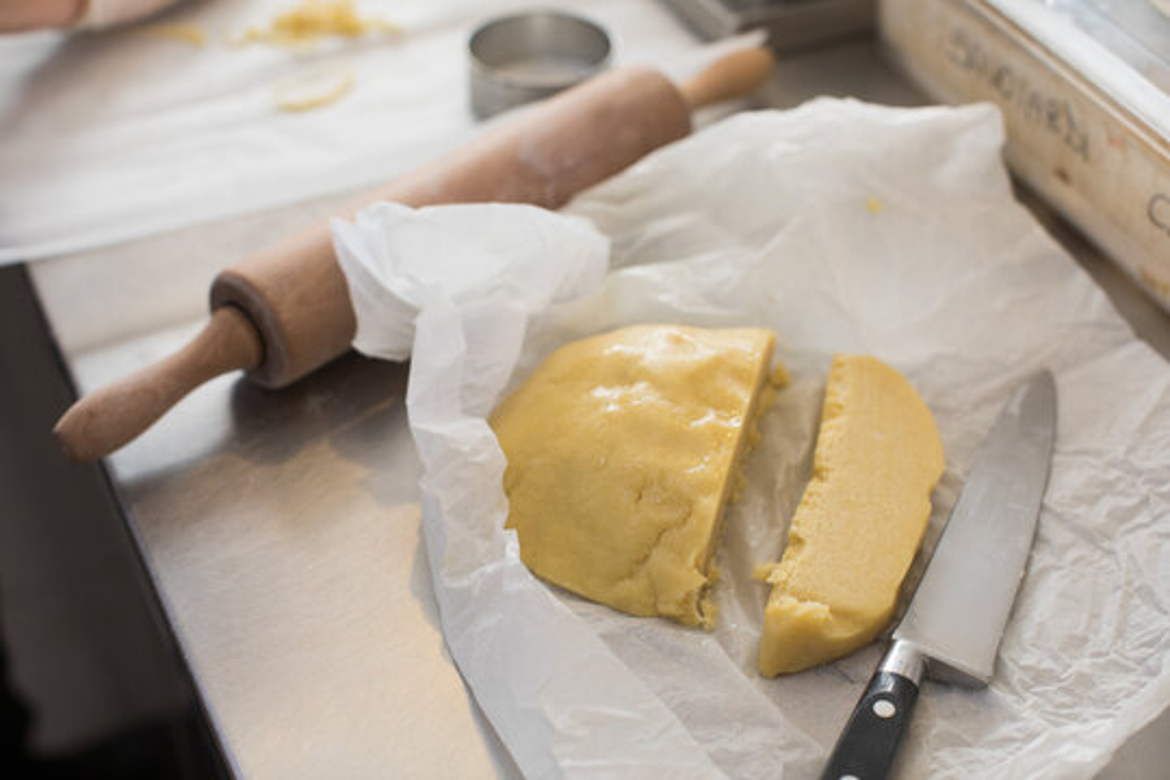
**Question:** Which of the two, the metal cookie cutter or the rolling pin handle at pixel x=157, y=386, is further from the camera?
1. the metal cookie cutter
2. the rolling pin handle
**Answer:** 1.

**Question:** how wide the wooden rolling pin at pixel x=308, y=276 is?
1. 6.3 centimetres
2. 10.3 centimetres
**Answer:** 1.

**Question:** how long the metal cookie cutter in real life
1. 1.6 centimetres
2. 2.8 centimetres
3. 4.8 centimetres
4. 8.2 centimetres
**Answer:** 4.

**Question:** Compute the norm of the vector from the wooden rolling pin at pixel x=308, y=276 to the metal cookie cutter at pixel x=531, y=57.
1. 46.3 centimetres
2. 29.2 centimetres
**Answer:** 2.

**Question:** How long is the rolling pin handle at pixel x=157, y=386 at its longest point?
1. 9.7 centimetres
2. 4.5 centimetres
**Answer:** 1.

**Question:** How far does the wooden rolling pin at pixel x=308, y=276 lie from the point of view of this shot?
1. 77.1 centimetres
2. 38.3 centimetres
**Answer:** 1.

